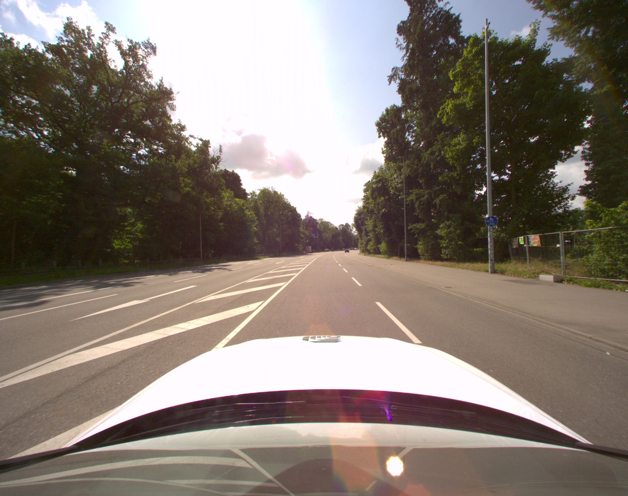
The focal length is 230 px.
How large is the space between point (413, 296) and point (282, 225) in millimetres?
63329

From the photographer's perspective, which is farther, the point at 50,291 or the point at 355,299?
the point at 50,291

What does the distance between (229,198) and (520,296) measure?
43.3 meters

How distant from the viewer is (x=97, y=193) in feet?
73.3

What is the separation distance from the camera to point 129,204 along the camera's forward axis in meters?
24.1

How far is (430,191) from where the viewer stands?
22659 millimetres

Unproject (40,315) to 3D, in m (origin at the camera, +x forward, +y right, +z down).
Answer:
(5.51, -6.52, 1.59)

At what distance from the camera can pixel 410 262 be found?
23.6m

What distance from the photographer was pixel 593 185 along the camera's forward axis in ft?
37.2

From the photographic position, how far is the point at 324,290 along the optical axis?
8.71 meters

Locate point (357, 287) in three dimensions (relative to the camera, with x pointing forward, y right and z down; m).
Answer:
(9.33, 1.57, 1.59)

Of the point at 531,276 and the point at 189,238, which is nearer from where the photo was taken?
the point at 531,276

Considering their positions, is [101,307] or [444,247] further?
[444,247]

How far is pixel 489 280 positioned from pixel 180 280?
14.5 meters

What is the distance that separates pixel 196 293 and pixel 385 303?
20.7 ft

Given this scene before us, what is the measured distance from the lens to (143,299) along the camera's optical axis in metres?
7.24

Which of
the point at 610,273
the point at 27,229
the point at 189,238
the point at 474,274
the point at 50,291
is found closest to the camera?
the point at 610,273

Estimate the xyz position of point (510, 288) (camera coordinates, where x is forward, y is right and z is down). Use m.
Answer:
(8.46, 6.91, 1.49)

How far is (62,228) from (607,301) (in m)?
32.6

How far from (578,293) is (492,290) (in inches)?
87.2

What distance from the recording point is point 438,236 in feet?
77.1

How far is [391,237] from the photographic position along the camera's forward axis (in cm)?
3378

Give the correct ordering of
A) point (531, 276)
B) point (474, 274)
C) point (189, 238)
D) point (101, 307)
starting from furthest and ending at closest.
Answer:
point (189, 238)
point (474, 274)
point (531, 276)
point (101, 307)
